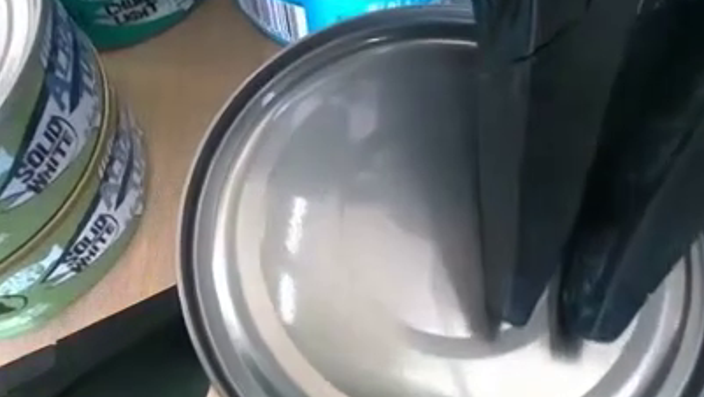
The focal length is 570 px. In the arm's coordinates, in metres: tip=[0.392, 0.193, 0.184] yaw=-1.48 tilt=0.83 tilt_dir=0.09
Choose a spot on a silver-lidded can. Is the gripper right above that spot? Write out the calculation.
Silver-lidded can: at (334, 280)
Spot straight below the gripper: (443, 297)
Error right in the image ~ -0.021 m
Error up in the image ~ 0.002 m
Image right, in the arm's axes = (cos(yaw), sin(yaw)) = (cos(-1.48), sin(-1.48)) = (0.091, -0.996)
Image up, in the arm's axes = (-sin(yaw), cos(yaw)) = (0.996, 0.091)
Move = error right * image right + error up * image up = -0.021 * (0.091, -0.996) + 0.002 * (0.996, 0.091) = (0.000, 0.021) m
New position = tip + move = (0.392, 0.193) + (0.000, 0.021) = (0.392, 0.214) m
Length of the move = sqrt(0.000**2 + 0.021**2) = 0.021 m
Lined up (within 0.02 m)? 0.021 >= 0.02, so no
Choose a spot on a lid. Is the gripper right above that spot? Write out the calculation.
Lid: at (422, 350)
Spot straight below the gripper: (443, 297)
Error right in the image ~ -0.005 m
Error up in the image ~ -0.011 m
Image right, in the arm's axes = (cos(yaw), sin(yaw)) = (cos(-1.48), sin(-1.48)) = (0.091, -0.996)
Image up, in the arm's axes = (-sin(yaw), cos(yaw)) = (0.996, 0.091)
Move = error right * image right + error up * image up = -0.005 * (0.091, -0.996) + (-0.011) * (0.996, 0.091) = (-0.011, 0.004) m
New position = tip + move = (0.392, 0.193) + (-0.011, 0.004) = (0.381, 0.197) m
Length of the move = sqrt((-0.011)**2 + 0.004**2) = 0.012 m
Lined up (within 0.02 m)? 0.012 < 0.02, so yes
